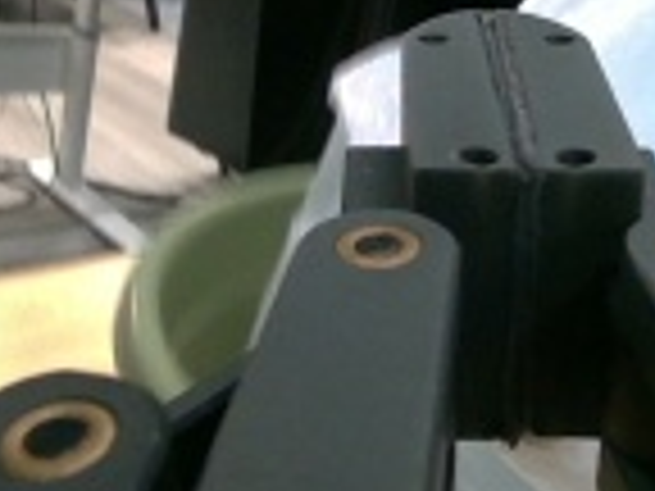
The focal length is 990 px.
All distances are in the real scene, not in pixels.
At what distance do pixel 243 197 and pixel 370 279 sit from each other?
22.6 centimetres

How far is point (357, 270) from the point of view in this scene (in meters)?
0.073

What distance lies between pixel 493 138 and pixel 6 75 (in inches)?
85.09

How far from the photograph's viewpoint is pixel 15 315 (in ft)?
1.996

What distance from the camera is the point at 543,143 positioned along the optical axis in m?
0.089

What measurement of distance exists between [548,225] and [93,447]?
1.65 inches

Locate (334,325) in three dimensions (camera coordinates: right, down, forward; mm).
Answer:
(1, 5, 68)

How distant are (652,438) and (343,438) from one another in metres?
0.033

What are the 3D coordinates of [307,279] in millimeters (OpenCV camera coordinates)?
(-1, 2, 73)

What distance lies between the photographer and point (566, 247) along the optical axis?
0.085m

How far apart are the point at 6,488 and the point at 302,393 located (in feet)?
0.058

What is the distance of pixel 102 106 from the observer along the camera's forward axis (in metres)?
2.990

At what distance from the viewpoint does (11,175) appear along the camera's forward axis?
2378 millimetres

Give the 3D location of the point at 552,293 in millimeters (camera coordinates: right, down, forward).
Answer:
(20, 4, 87)

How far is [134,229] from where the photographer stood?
2.207 meters

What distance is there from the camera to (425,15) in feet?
5.807

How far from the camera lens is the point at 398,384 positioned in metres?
0.063

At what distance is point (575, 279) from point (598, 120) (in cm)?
1.7
